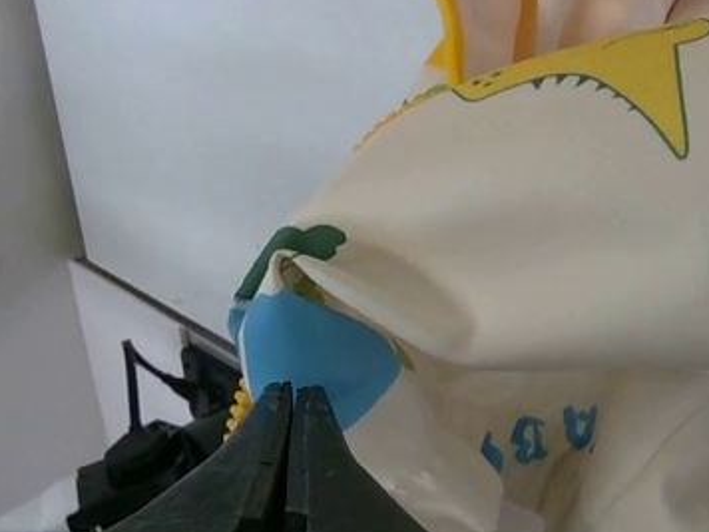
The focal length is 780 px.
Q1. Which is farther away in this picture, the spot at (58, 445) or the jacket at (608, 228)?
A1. The spot at (58, 445).

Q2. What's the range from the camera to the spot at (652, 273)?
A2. 155 mm.

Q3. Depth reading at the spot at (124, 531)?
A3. 78 mm.

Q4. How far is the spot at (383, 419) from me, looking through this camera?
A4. 161 mm.

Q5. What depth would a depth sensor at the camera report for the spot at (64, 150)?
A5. 688 mm.

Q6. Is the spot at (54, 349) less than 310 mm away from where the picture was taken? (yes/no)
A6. No.

